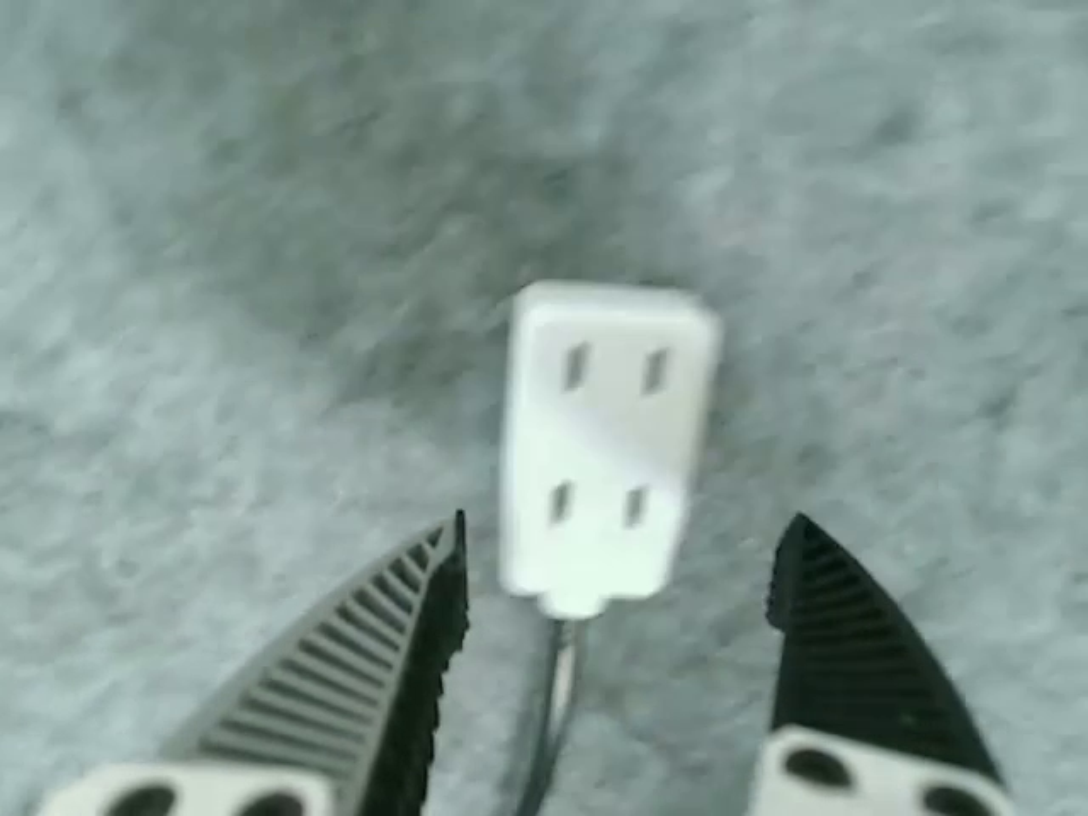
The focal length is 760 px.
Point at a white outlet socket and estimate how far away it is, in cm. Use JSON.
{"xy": [604, 451], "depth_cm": 12.4}
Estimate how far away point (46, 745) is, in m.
0.170
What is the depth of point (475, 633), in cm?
15.9
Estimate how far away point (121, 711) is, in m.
0.167
